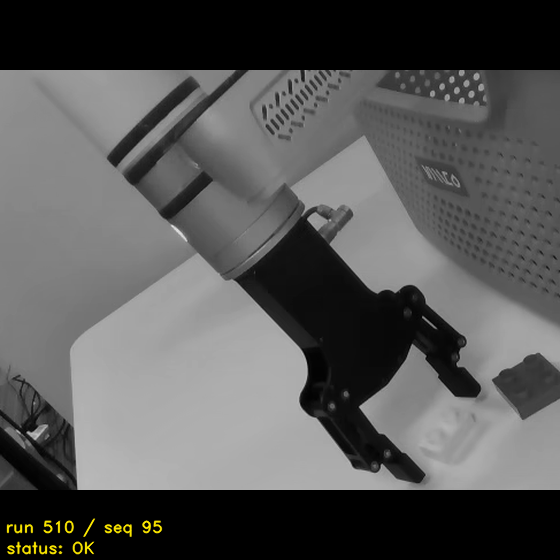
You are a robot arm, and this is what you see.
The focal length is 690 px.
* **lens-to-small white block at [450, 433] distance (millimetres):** 394
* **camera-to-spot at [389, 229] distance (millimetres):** 620
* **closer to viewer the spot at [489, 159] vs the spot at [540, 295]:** spot at [489, 159]
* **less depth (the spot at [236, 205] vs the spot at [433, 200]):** spot at [236, 205]
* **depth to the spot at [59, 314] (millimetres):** 843
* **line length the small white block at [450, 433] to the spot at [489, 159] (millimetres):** 156
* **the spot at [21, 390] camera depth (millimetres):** 2674
